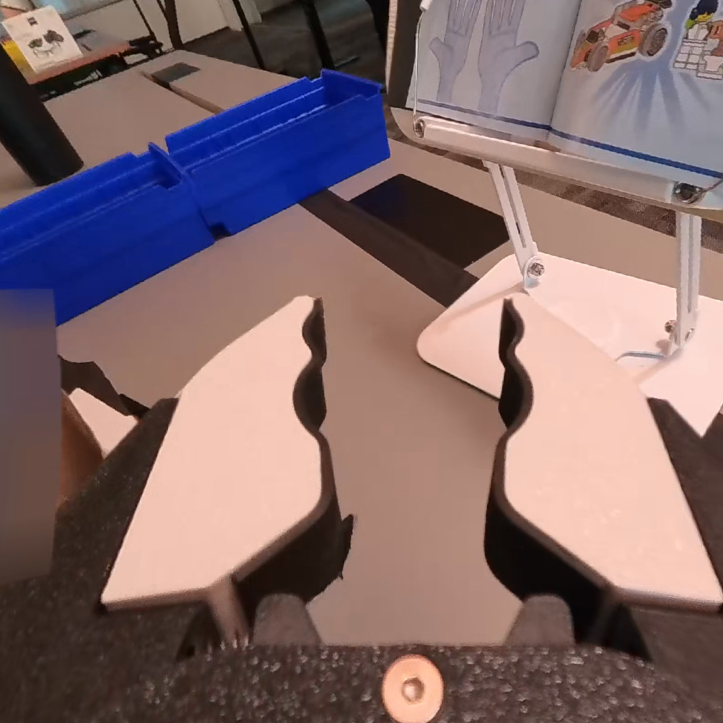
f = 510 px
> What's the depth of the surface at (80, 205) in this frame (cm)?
Approx. 78.8 centimeters
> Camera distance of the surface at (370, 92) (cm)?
Approx. 70.3 centimeters
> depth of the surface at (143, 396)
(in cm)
Approx. 51.3 centimeters
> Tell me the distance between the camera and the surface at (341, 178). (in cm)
Approx. 73.4 centimeters
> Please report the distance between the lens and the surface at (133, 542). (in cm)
Approx. 7.2 centimeters
